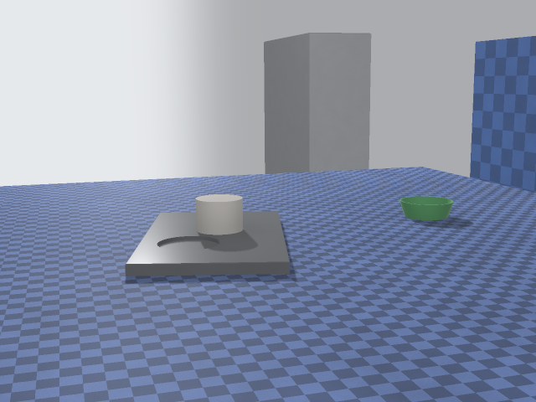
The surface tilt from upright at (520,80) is 0 degrees.
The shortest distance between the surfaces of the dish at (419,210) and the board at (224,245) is 12.1 cm.
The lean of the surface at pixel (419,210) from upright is 18 degrees.
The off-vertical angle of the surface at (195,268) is 1 degree.
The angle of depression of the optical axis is 10 degrees.
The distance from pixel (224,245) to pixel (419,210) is 22.2 cm.
